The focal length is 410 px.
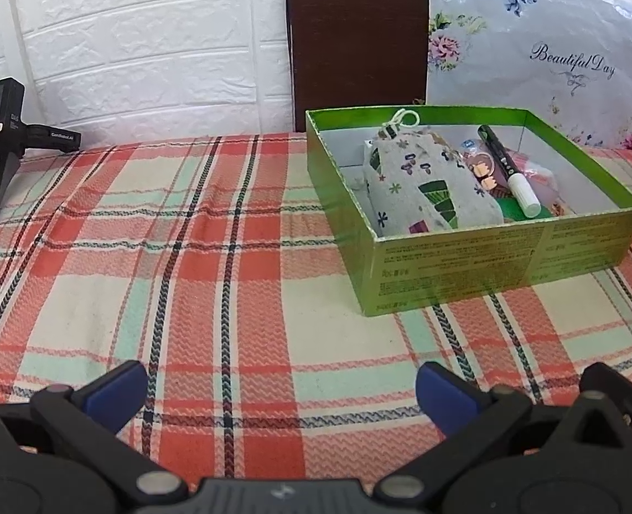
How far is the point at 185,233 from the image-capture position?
1.134 feet

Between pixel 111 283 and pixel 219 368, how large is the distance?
123 millimetres

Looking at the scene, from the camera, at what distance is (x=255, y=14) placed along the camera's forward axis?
0.431m

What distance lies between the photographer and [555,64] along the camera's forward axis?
17.99 inches

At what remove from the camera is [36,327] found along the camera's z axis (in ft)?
0.845

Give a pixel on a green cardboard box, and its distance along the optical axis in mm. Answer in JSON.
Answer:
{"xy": [456, 265], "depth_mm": 261}

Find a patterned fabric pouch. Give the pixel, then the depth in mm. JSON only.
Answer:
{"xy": [423, 183], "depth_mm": 283}

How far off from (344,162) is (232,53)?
0.675 feet

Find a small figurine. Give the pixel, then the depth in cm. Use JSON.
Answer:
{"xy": [483, 174], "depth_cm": 31.9}

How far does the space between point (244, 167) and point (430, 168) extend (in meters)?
0.219

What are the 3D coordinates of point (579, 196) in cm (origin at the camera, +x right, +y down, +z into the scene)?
(27.6, -6.4, 36.5)

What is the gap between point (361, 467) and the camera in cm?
19.7

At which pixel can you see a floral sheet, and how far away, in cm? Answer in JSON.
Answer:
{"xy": [545, 49], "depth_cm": 44.5}

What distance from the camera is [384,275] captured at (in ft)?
0.827

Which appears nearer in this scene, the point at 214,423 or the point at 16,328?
the point at 214,423

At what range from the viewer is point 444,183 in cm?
28.5

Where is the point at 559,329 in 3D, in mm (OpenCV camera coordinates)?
(182, 52, 265)

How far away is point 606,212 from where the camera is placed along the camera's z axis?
0.263 m

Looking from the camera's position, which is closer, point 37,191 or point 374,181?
point 374,181

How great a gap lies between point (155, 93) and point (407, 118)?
33.4 centimetres
